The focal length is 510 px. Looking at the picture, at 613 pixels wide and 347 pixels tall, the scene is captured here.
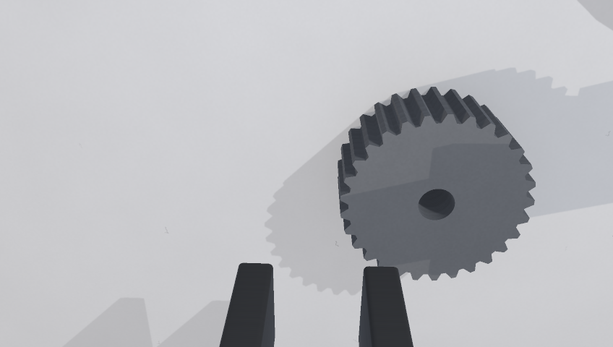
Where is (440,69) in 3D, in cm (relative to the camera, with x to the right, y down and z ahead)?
(3.6, -2.8, 13.8)

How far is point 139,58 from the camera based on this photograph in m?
0.138

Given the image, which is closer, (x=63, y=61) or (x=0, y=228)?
(x=63, y=61)

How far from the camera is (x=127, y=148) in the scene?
0.151m

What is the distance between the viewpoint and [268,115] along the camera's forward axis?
0.476 ft

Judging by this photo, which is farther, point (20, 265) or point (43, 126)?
point (20, 265)

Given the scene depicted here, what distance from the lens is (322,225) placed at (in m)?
0.162

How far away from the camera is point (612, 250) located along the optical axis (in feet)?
0.539

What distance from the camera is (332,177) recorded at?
0.505ft

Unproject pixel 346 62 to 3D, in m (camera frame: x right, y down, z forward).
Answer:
(0.011, -0.030, 0.138)

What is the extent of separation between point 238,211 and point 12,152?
6.9 centimetres

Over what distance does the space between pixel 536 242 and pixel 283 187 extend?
3.25 inches

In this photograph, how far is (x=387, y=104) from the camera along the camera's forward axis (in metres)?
0.143

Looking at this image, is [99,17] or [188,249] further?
[188,249]

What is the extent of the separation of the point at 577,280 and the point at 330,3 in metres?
0.121

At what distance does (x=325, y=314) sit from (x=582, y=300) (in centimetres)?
8.7

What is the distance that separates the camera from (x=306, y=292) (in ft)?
0.573
